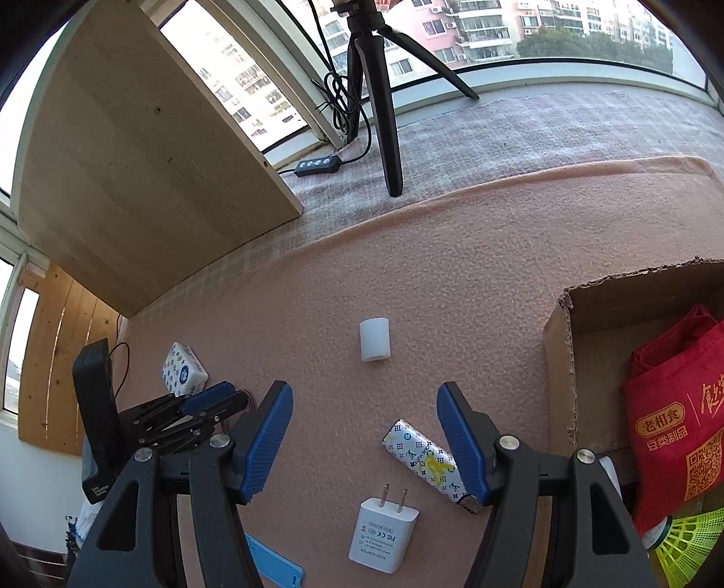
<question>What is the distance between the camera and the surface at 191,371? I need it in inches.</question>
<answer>10.3</answer>
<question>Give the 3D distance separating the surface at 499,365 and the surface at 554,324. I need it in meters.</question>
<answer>0.055</answer>
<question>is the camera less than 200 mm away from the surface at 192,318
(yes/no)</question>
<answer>no</answer>
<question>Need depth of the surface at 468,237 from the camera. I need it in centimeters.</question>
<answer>20.3</answer>
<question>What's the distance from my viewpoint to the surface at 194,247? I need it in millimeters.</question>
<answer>335</answer>
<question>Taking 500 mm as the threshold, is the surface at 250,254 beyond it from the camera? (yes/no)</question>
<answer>no</answer>
